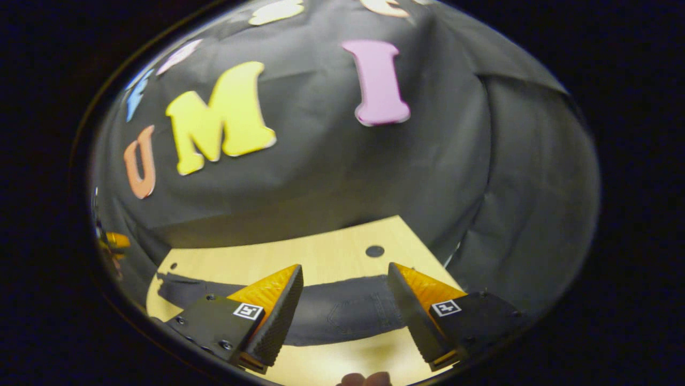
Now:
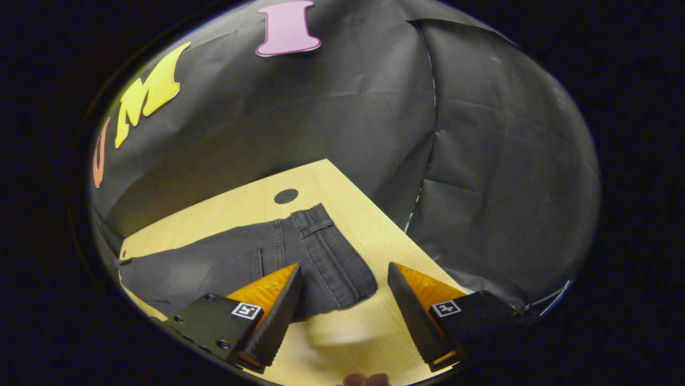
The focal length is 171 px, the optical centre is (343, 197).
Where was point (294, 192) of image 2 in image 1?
[382, 247]
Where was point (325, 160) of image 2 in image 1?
[399, 218]
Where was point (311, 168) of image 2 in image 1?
[390, 224]
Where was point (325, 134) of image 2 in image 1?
[403, 198]
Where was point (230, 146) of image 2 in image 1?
[330, 203]
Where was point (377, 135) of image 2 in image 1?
[440, 200]
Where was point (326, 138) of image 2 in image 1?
[403, 201]
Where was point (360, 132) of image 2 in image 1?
[428, 197]
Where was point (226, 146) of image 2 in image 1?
[326, 203]
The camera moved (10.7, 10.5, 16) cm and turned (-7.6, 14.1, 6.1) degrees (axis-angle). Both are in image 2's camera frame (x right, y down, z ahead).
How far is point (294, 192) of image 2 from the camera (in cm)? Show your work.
Same point in image 1: (382, 247)
Lens distortion: too large to triangulate
Depth by eye ≈ 34.0 cm
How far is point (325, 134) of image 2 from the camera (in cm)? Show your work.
Same point in image 1: (403, 198)
Lens distortion: too large to triangulate
Depth by eye ≈ 43.4 cm
